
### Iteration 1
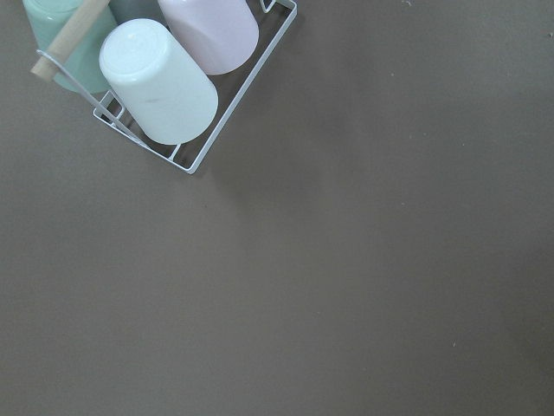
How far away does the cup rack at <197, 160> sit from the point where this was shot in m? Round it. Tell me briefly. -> It's about 0.43 m away.

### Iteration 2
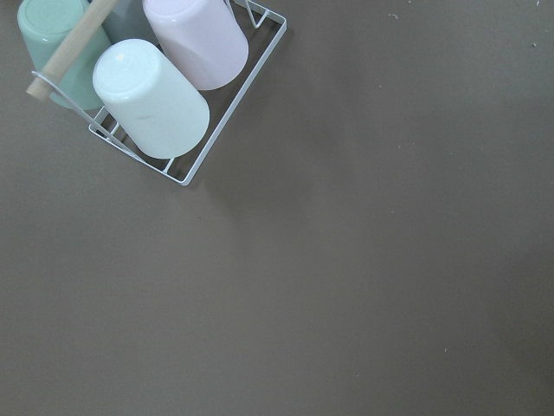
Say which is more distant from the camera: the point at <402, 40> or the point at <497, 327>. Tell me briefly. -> Probably the point at <402, 40>.
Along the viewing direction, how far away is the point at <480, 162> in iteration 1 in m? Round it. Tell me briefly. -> Maybe 0.42 m.
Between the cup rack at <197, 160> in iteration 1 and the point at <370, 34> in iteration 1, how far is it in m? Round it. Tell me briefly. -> roughly 0.24 m
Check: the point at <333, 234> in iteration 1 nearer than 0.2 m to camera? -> No
